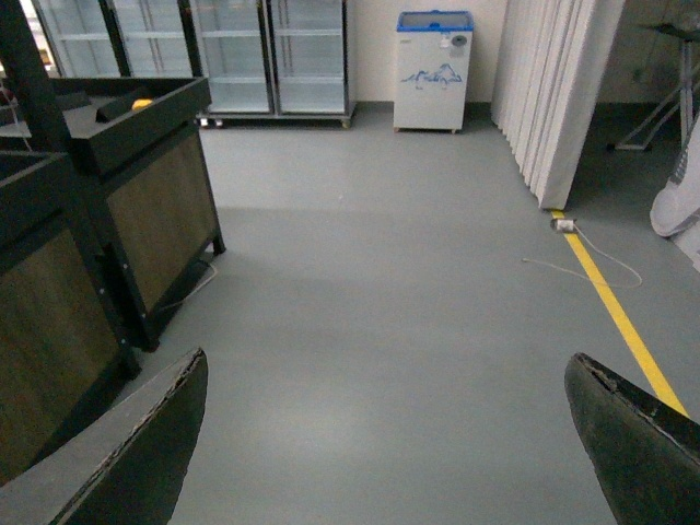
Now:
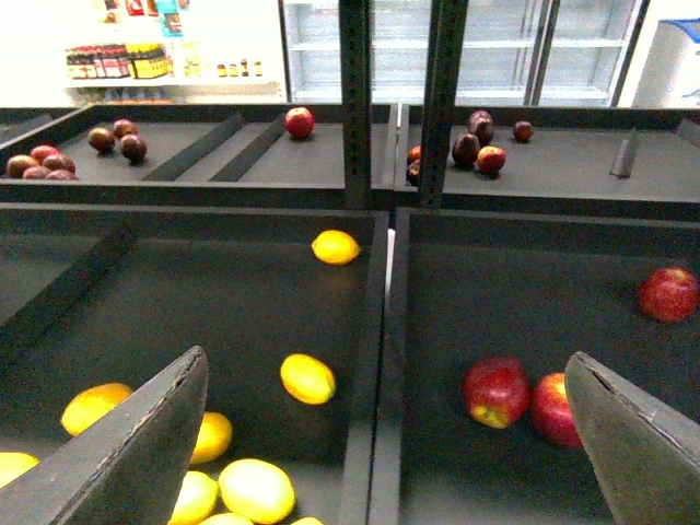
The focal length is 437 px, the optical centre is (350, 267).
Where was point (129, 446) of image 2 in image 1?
on the gripper
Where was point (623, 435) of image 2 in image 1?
on the gripper
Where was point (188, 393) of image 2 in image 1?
on the gripper
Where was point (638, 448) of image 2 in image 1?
on the gripper
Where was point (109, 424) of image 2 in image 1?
on the gripper
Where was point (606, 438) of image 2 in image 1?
on the gripper
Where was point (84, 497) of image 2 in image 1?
on the gripper
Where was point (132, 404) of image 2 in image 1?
on the gripper
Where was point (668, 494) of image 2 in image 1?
on the gripper
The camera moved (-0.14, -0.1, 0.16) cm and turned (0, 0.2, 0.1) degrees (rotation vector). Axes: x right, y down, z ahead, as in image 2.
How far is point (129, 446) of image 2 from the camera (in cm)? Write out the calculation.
Match in image 1: it moves with the camera, so can't triangulate
Depth by eye ~ 7.0 cm
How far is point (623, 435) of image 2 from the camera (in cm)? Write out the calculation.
Match in image 1: it moves with the camera, so can't triangulate
Depth by eye ~ 8.1 cm
